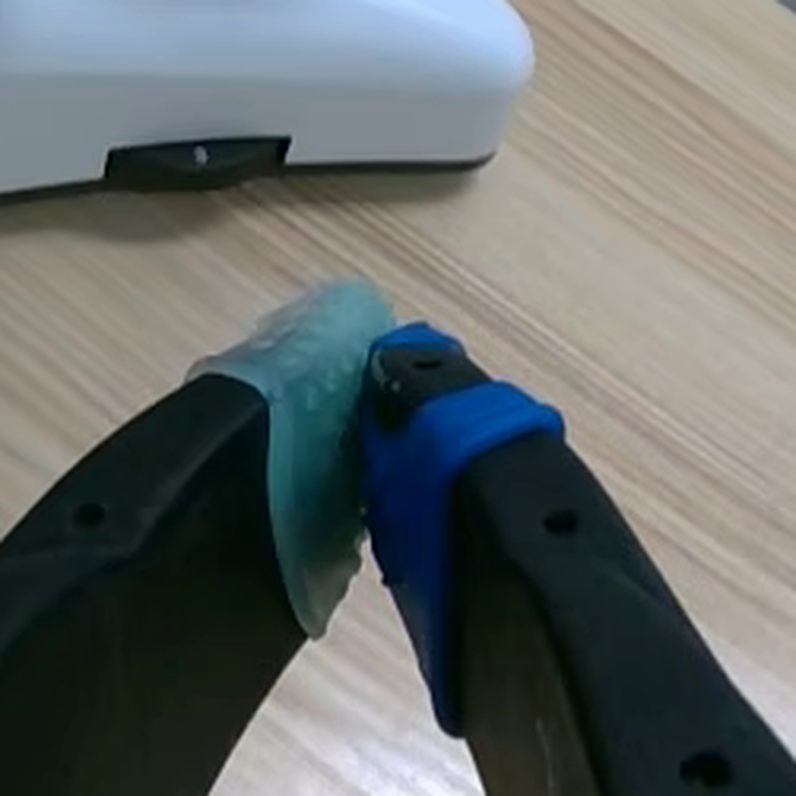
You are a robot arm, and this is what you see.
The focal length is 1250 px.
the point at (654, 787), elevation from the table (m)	0.16
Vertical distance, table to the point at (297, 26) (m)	0.05
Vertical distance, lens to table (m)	0.22
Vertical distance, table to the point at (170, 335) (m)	0.00
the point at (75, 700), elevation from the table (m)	0.14
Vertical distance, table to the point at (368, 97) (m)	0.03
